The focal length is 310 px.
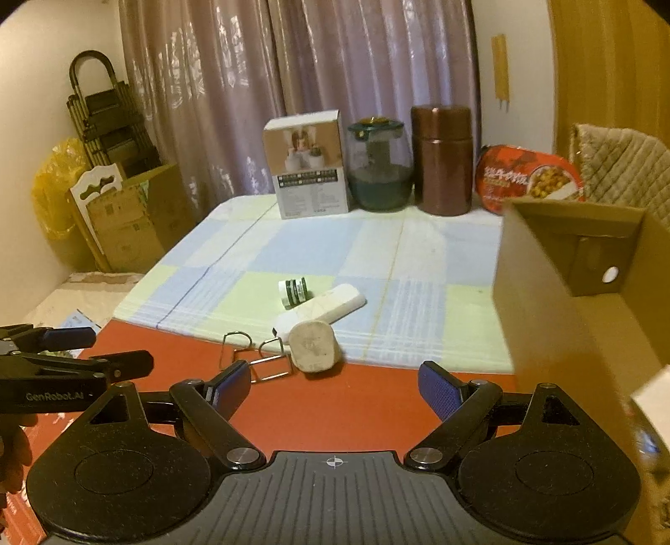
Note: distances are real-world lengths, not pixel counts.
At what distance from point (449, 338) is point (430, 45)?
4.310ft

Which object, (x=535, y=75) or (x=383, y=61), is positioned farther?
(x=383, y=61)

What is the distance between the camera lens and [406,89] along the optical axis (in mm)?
1123

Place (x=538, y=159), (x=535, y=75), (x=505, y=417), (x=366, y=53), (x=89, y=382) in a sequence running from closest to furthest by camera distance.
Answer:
(x=505, y=417) < (x=89, y=382) < (x=538, y=159) < (x=535, y=75) < (x=366, y=53)

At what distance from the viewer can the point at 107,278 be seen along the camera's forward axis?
1116mm

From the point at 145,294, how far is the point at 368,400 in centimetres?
40.8

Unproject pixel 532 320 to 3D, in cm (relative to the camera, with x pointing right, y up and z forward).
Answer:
(16.0, -2.3, 21.6)

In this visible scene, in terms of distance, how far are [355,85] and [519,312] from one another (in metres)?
1.321

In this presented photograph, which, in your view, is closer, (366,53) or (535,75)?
(535,75)

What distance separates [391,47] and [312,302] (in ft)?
4.168

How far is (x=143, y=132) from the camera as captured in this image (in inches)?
60.16

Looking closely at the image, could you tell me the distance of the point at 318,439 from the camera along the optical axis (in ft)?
0.809

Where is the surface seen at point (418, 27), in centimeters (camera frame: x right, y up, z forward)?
(35.3, 109.1, 92.3)

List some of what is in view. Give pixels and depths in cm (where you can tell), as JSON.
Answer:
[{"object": "wire rack", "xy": [255, 356]}, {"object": "small white-capped bottle", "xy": [295, 291], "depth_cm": 37.7}, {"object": "white remote", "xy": [324, 308], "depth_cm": 35.8}, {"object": "open cardboard box", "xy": [565, 285]}, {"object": "beige block", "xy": [314, 346], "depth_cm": 29.6}]

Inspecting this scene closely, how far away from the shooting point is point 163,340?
375mm

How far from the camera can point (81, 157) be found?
3.506 feet

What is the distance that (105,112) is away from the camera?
124.1 centimetres

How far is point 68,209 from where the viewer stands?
41.08 inches
